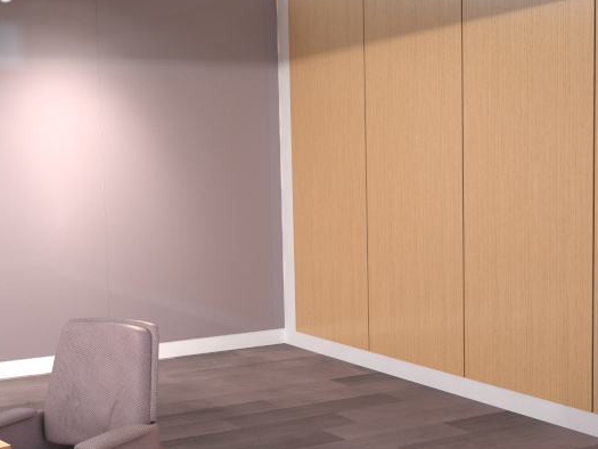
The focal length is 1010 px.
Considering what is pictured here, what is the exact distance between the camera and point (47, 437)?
154 inches

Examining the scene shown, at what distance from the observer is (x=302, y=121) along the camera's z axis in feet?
26.6

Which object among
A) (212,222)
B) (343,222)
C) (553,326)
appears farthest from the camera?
(212,222)

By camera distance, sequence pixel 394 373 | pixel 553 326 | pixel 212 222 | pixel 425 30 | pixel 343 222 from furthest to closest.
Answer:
pixel 212 222 → pixel 343 222 → pixel 394 373 → pixel 425 30 → pixel 553 326

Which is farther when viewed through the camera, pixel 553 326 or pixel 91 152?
pixel 91 152

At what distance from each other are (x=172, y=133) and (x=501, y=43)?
2922mm

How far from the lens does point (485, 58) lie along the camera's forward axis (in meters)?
6.19

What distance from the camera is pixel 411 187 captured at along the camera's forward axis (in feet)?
22.6

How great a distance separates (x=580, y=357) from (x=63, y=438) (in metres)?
3.03

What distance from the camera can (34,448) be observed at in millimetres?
3917

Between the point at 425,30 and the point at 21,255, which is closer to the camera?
the point at 425,30

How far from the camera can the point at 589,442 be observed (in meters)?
5.45

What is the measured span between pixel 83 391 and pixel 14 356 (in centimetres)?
376

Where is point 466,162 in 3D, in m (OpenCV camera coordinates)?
(1.05, -0.39, 6.39)

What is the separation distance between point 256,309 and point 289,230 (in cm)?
71

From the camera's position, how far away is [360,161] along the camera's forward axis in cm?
742

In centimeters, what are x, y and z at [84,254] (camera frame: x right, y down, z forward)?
(-163, 23, 764)

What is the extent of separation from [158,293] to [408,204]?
2.22 m

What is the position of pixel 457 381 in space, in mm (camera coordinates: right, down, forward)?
(1029, 1020, 6584)

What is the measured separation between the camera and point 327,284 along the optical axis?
7905 mm

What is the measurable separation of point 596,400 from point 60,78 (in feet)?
14.5

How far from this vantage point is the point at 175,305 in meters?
8.04
